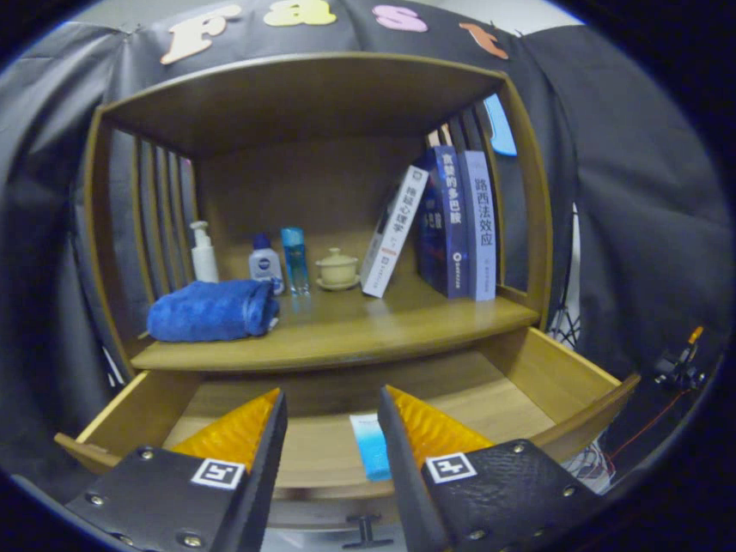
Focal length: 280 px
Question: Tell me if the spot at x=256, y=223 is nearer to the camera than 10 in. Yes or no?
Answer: No.

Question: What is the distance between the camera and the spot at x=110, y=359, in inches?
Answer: 20.0 in.

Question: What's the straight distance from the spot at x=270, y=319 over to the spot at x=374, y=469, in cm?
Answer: 25.5 cm.

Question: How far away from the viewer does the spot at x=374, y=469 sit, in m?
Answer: 0.217 m.

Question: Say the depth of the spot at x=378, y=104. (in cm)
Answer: 38.3 cm.

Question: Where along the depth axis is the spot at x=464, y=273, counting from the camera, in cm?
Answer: 42.0 cm.

